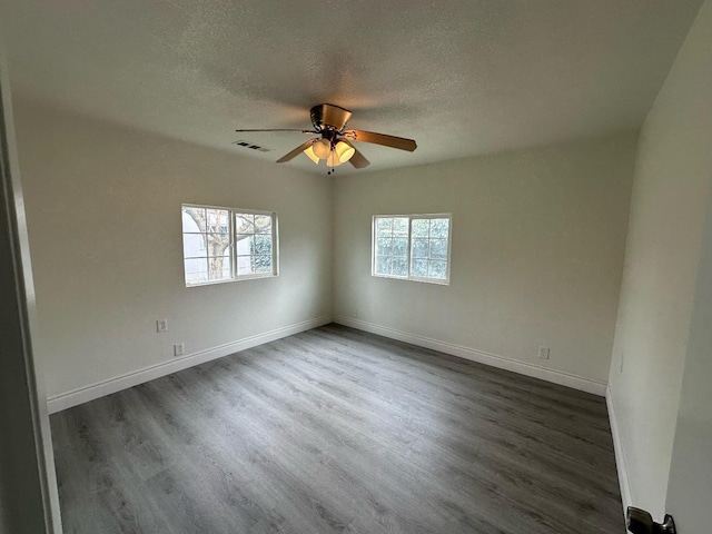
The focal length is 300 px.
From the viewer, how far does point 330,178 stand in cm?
479

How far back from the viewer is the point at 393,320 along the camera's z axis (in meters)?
4.41

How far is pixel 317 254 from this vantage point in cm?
478

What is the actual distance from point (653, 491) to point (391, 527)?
119 cm

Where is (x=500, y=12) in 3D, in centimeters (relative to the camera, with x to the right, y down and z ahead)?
(62, -109, 130)

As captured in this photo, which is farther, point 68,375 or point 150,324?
point 150,324

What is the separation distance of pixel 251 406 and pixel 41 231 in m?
2.18

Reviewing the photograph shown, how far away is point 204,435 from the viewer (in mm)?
2256

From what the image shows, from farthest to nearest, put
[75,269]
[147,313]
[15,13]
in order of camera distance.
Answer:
[147,313], [75,269], [15,13]

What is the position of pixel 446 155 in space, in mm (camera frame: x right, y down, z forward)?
(1042, -1285, 3475)

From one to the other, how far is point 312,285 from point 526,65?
148 inches

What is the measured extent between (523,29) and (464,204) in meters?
2.31

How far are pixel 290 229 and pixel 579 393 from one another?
3.82 metres

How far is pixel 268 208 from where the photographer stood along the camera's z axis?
3.99 meters

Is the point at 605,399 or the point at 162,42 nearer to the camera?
the point at 162,42

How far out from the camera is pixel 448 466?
199 cm

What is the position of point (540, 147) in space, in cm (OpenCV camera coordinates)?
(187, -121, 306)

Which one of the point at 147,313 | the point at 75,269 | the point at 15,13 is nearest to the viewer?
the point at 15,13

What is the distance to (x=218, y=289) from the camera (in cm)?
357

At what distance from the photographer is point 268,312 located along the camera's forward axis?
416 cm

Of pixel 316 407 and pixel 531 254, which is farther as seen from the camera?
pixel 531 254

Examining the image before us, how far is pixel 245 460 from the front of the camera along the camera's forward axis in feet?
6.64

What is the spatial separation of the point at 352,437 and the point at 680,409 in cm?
203
